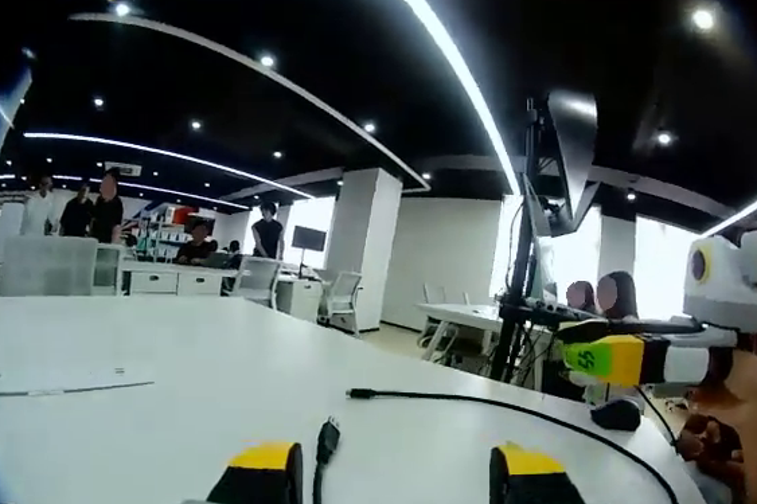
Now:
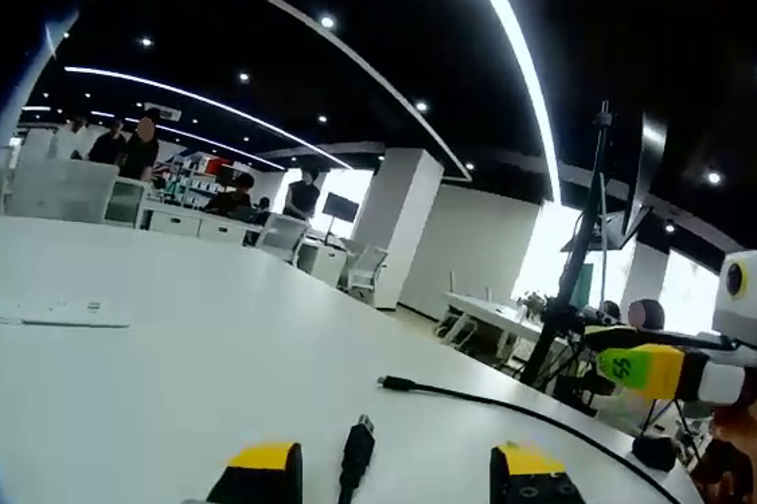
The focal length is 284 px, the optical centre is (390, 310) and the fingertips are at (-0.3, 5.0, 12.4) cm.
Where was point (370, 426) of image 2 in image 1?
[336, 423]
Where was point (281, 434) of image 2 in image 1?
[279, 442]
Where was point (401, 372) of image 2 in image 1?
[365, 385]
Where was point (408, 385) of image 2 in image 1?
[369, 393]
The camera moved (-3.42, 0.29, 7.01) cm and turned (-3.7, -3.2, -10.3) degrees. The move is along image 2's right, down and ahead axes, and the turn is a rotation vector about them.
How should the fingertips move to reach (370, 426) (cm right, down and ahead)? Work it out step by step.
Same point in image 1: (336, 423)
Lens distortion: small
With the camera's turn undone = (336, 423) rotated by (3.7, 3.2, 10.3) degrees = (336, 392)
Shift in x = 336 - 370 = -34 px
Pixels from centre = 336 - 390 = -54 px
Depth = (focal length * move right - pixels from centre * move ahead) / shift = (284 * (-3.42) - (-54) * 7.01) / (-34) = (-971.28 - (-378.54)) / (-34) = -592.74 / (-34) = 17.4 cm
Right of the camera ~ -1.3 cm
Down from the camera ~ 7.6 cm
From the fingertips = (right, down, depth) - fingertips = (-1.3, 7.6, 17.4) - (-0.3, 5.0, 12.4) = (-1.0, 2.6, 5.0) cm
Between the fingers? no
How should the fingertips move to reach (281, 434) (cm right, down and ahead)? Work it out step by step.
Same point in image 1: (279, 442)
Lens distortion: too large to triangulate
Depth ~ 14.5 cm
Right of the camera ~ -6.4 cm
Down from the camera ~ 7.3 cm
From the fingertips = (right, down, depth) - fingertips = (-6.4, 7.3, 14.5) - (-0.3, 5.0, 12.4) = (-6.1, 2.3, 2.1) cm
Between the fingers? no
